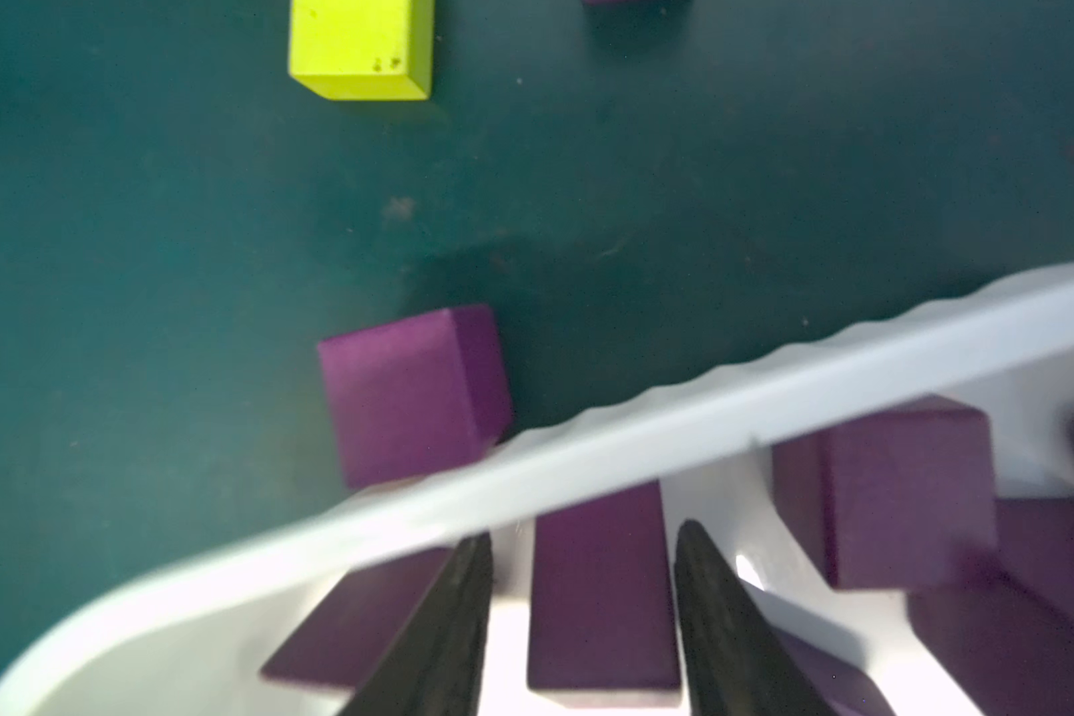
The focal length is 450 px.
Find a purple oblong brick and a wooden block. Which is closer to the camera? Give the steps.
Purple oblong brick: pixel (603, 629), depth ≈ 7.9 cm
Wooden block: pixel (362, 6), depth ≈ 10.9 cm
Compare the depths: 7.9 < 10.9
Answer: purple oblong brick
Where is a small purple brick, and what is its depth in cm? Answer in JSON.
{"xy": [883, 484], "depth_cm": 8.1}
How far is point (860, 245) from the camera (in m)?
0.111
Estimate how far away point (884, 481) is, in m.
0.081
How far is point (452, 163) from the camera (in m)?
0.120
